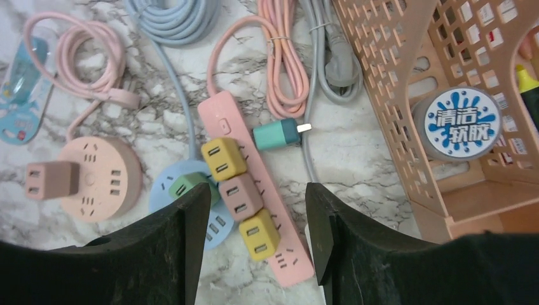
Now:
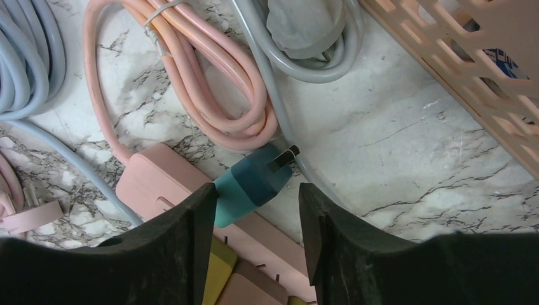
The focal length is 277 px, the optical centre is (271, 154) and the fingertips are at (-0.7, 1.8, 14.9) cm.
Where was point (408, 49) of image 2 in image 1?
[374, 109]
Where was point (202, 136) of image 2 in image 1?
[258, 104]
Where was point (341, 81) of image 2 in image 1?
[341, 109]
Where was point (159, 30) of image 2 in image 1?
[275, 45]
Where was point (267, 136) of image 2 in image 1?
[296, 115]
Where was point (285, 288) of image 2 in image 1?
[264, 201]
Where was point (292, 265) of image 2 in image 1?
[275, 189]
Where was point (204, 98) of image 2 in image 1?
[278, 82]
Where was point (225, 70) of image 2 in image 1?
[291, 77]
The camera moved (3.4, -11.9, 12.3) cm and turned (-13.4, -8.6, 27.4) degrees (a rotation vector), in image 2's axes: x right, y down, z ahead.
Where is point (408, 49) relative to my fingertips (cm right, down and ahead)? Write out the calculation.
In image 1: (374, 109)
Lens distortion: small
Without the rotation = (374, 109) rotated by (13.4, 8.6, -27.4) degrees = (380, -27)
Shift in y = -27 − 49 = -76 px
Pixels from centre = -27 − 154 = -181 px
Depth = (focal length × move down − pixels from centre × move ahead) ÷ shift = (277 × (-11.9) − (-181) × 12.3) ÷ (-76) = (-3296.3 − (-2226.3)) ÷ (-76) = -1070 ÷ (-76) = 14.1 cm
Right of the camera = (x − centre x) × depth ÷ focal length = (408 − 271) × 14.1 ÷ 277 = 7.0 cm
Down from the camera = (y − centre y) × depth ÷ focal length = (49 − 154) × 14.1 ÷ 277 = -5.3 cm
From the fingertips = (right, down, depth) − fingertips = (7.0, -5.3, 14.1) − (-0.7, 1.8, 14.9) = (7.7, -7.1, -0.8) cm
Would closing now pinch that exact spot? no
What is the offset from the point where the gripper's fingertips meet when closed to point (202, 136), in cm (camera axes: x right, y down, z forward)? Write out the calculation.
In image 1: (258, 104)
Lens distortion: small
Without the rotation = (258, 104) rotated by (13.4, 8.6, -27.4) degrees = (260, 38)
Shift in y = 38 − 136 = -98 px
Pixels from centre = 38 − 154 = -116 px
Depth = (focal length × move down − pixels from centre × move ahead) ÷ shift = (277 × (-11.9) − (-116) × 12.3) ÷ (-98) = (-3296.3 − (-1426.8)) ÷ (-98) = -1869.5 ÷ (-98) = 19.1 cm
Right of the camera = (x − centre x) × depth ÷ focal length = (202 − 271) × 19.1 ÷ 277 = -4.8 cm
Down from the camera = (y − centre y) × depth ÷ focal length = (136 − 154) × 19.1 ÷ 277 = -1.2 cm
From the fingertips = (right, down, depth) − fingertips = (-4.8, -1.2, 19.1) − (-0.7, 1.8, 14.9) = (-4.1, -3.0, 4.2) cm
Would closing now pinch that exact spot? no
